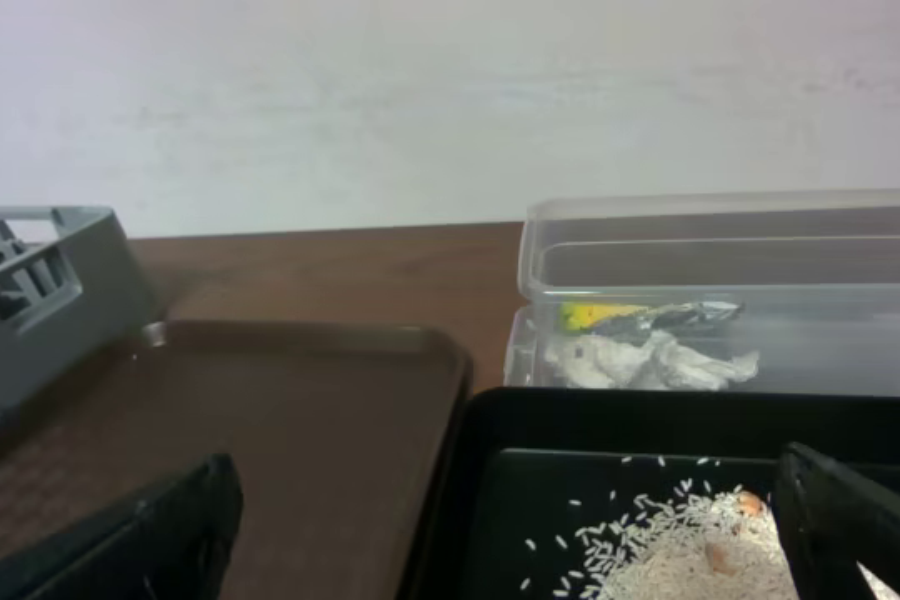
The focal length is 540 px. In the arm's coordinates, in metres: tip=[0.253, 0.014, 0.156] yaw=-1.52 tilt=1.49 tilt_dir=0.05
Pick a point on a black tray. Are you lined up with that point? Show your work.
Black tray: at (542, 440)
Spot straight below the gripper: below the picture
Gap right in the picture ~ 0.013 m
Gap up in the picture ~ 0.169 m
Picture right, in the arm's axes = (cos(yaw), sin(yaw)) = (cos(-1.52), sin(-1.52)) = (0.051, -0.999)
Picture up, in the arm's axes = (-sin(yaw), cos(yaw)) = (0.999, 0.051)
Move = gap right * picture right + gap up * picture up = 0.013 * (0.051, -0.999) + 0.169 * (0.999, 0.051) = (0.169, -0.004) m
Target = tip + move = (0.253, 0.014) + (0.169, -0.004) = (0.422, 0.010) m
Distance to move = sqrt(0.169**2 + (-0.004)**2) = 0.169 m
Lined up (within 0.02 m)? 0.169 >= 0.02, so no
